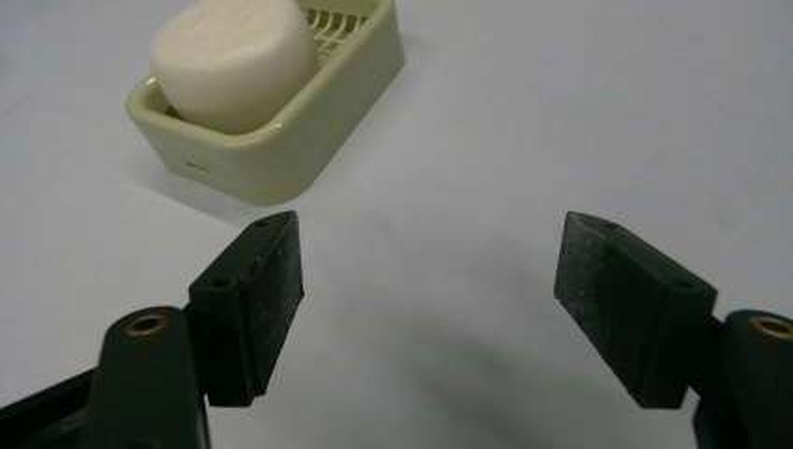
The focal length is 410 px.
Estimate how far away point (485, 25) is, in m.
0.228
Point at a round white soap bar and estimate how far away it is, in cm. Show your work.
Location: (234, 60)
Edge pixels: (165, 96), (307, 25)
Size in the image = √((307 − 165)² + (96 − 25)²) = 159 px
True size ≈ 6.2 cm
Depth = focal length × true size ÷ size in the image = 410 × 6.2 ÷ 159 = 16.0 cm
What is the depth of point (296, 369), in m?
0.132
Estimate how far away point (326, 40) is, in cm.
21.1
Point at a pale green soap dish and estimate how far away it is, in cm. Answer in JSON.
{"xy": [262, 163], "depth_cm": 15.5}
